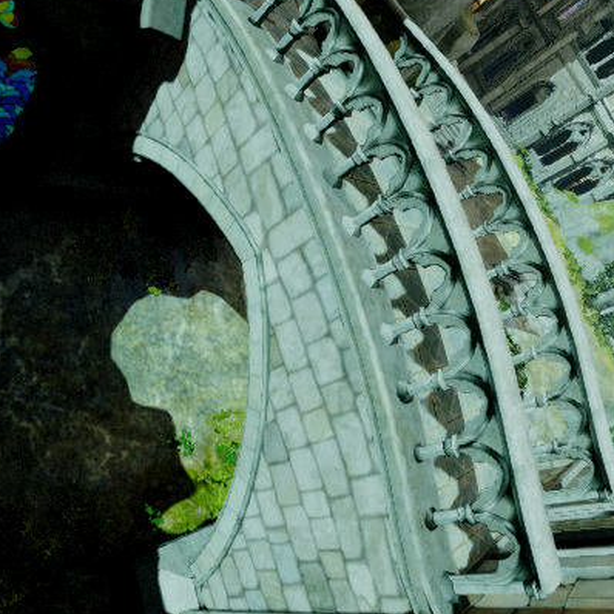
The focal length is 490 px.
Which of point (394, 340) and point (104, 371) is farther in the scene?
point (104, 371)

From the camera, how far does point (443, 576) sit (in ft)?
17.6

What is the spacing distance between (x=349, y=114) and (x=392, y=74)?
0.70 m

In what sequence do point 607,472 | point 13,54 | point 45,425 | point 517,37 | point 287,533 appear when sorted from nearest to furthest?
1. point 287,533
2. point 607,472
3. point 45,425
4. point 13,54
5. point 517,37

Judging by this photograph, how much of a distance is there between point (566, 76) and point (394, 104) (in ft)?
127

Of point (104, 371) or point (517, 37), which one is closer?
point (104, 371)

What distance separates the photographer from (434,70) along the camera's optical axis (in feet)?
28.3

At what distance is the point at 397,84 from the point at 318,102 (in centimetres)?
257

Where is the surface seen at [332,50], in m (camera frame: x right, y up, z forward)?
(0.26, 3.06, 6.09)

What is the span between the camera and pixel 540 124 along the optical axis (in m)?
40.0

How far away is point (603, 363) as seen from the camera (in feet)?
114

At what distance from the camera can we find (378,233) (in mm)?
7198

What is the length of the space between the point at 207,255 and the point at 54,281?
15.5 ft

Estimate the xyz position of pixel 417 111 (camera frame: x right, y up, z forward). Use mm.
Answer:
(1146, 2096, 5598)

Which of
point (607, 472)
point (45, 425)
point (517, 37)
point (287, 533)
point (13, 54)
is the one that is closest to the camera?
point (287, 533)

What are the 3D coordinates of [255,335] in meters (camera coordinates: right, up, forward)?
(-0.74, -0.40, 6.72)

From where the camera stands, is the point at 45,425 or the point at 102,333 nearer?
the point at 45,425

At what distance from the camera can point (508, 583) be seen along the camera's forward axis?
4.96m

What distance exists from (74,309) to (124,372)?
1778 millimetres

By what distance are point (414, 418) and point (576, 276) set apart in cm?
3342

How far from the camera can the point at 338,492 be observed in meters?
5.94

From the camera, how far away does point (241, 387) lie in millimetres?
12628

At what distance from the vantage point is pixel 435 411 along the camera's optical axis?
264 inches
